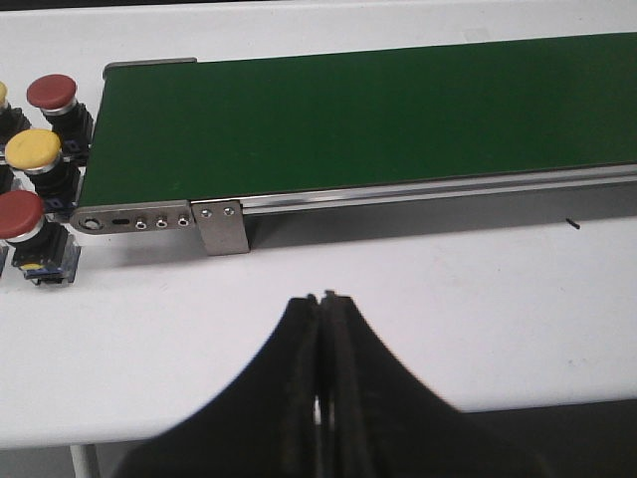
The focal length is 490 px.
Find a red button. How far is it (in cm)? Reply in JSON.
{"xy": [52, 92], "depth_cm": 39.6}
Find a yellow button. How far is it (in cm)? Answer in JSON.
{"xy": [34, 148], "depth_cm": 36.2}
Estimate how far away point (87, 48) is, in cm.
55.0
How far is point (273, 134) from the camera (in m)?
0.377
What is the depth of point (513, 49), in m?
0.439
